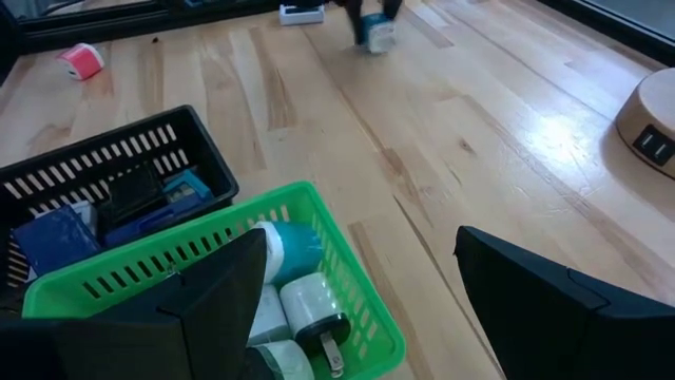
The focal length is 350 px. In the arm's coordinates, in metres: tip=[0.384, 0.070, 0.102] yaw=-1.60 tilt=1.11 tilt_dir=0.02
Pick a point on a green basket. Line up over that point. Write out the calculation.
Green basket: pixel (80, 289)
Where the gripper would land: (373, 321)
Gap right in the image ≈ -0.152 m
Gap up in the image ≈ 0.022 m
Image right, in the arm's axes = (cos(yaw), sin(yaw)) = (cos(-1.60), sin(-1.60)) = (-0.029, -1.000)
Image up, in the arm's axes = (-sin(yaw), cos(yaw)) = (1.000, -0.029)
Move = gap right × image right + gap up × image up = -0.152 × (-0.029, -1.000) + 0.022 × (1.000, -0.029) = (0.026, 0.151) m
New position = tip + move = (0.384, 0.070) + (0.026, 0.151) = (0.410, 0.221) m
Length of the move = √(0.026² + 0.151²) = 0.153 m
Lined up to begin with (within 0.02 m)? 0.153 ≥ 0.02, so no
